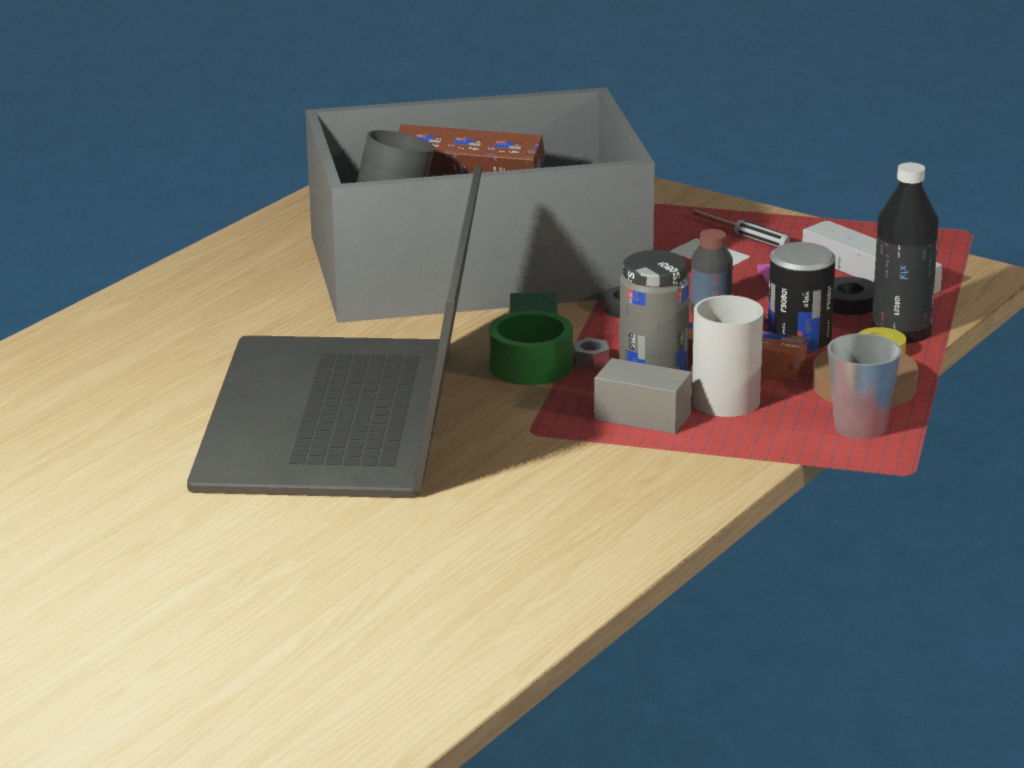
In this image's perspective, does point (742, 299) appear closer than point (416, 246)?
Yes

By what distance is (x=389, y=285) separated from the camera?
310.8 centimetres

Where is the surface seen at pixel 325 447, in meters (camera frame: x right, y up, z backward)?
(-0.198, -0.067, -2.811)

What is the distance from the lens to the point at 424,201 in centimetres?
306.9

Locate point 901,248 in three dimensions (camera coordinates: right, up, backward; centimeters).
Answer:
(44.1, 15.3, -300.0)

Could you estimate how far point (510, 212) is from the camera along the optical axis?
309.5 centimetres

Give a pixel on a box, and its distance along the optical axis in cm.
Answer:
(642, 395), 285.1 cm

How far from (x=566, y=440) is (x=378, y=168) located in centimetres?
44.9

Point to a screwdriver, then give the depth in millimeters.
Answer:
(750, 230), 3313 millimeters

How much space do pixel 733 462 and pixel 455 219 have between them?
498mm

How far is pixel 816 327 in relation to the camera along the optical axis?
118.71 inches

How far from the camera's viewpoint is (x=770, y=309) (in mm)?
3031

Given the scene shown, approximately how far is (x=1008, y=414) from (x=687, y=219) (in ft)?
4.864

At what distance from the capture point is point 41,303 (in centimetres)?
514.5

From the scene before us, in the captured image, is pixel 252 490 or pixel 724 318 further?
pixel 724 318

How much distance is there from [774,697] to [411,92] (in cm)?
263.0

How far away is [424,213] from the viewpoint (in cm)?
307.6

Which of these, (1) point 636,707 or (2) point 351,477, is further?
(1) point 636,707

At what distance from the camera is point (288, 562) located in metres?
2.621
